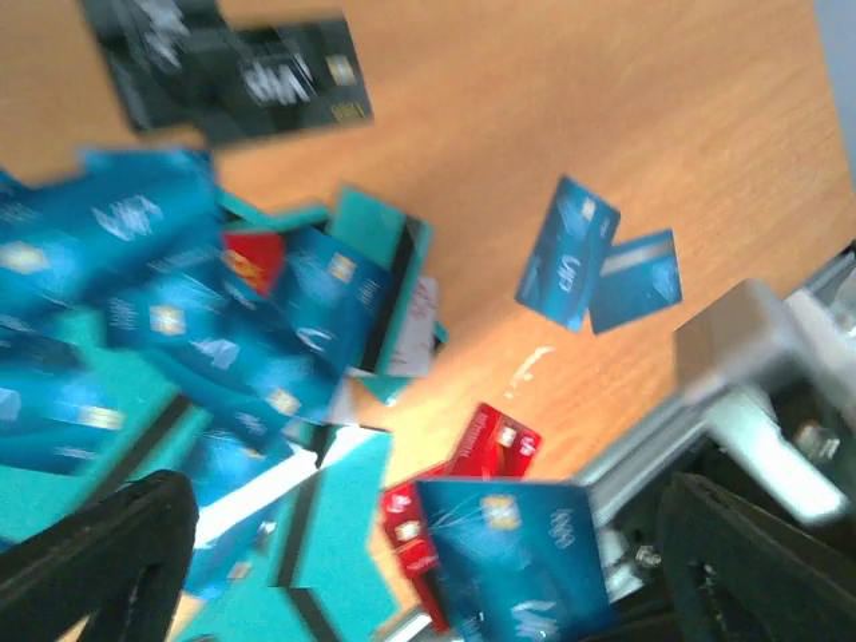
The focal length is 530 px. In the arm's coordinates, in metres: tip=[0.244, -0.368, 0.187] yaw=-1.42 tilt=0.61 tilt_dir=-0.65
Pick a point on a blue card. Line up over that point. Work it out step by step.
Blue card: pixel (578, 230)
Going straight down, the gripper lands at: (268, 373)
Gap right in the picture: about 0.190 m
Gap up in the picture: about 0.080 m
Picture right, in the arm's axes = (cos(yaw), sin(yaw)) = (cos(-1.42), sin(-1.42)) = (0.150, -0.989)
Picture up, in the arm's axes = (-sin(yaw), cos(yaw)) = (0.989, 0.150)
Move = gap right * picture right + gap up * picture up = 0.190 * (0.150, -0.989) + 0.080 * (0.989, 0.150) = (0.108, -0.176) m
Goal = tip + move = (0.244, -0.368) + (0.108, -0.176) = (0.352, -0.544) m
Distance to move = sqrt(0.108^2 + (-0.176)^2) = 0.206 m
Already lined up (within 0.02 m)? 0.206 >= 0.02, so no
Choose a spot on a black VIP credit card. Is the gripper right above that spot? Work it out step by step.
Black VIP credit card: pixel (141, 34)
Going straight down, the gripper lands at: (268, 373)
Gap right in the picture: about -0.053 m
Gap up in the picture: about 0.149 m
Picture right, in the arm's axes = (cos(yaw), sin(yaw)) = (cos(-1.42), sin(-1.42)) = (0.150, -0.989)
Picture up, in the arm's axes = (-sin(yaw), cos(yaw)) = (0.989, 0.150)
Move = gap right * picture right + gap up * picture up = -0.053 * (0.150, -0.989) + 0.149 * (0.989, 0.150) = (0.139, 0.075) m
Goal = tip + move = (0.244, -0.368) + (0.139, 0.075) = (0.383, -0.293) m
Distance to move = sqrt(0.139^2 + 0.075^2) = 0.158 m
Lined up (within 0.02 m)? 0.158 >= 0.02, so no
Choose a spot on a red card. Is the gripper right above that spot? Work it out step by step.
Red card: pixel (254, 257)
Going straight down, the gripper lands at: (268, 373)
Gap right in the picture: about -0.007 m
Gap up in the picture: about 0.055 m
Picture right, in the arm's axes = (cos(yaw), sin(yaw)) = (cos(-1.42), sin(-1.42)) = (0.150, -0.989)
Picture up, in the arm's axes = (-sin(yaw), cos(yaw)) = (0.989, 0.150)
Move = gap right * picture right + gap up * picture up = -0.007 * (0.150, -0.989) + 0.055 * (0.989, 0.150) = (0.053, 0.015) m
Goal = tip + move = (0.244, -0.368) + (0.053, 0.015) = (0.297, -0.353) m
Distance to move = sqrt(0.053^2 + 0.015^2) = 0.055 m
Lined up (within 0.02 m)? 0.055 >= 0.02, so no
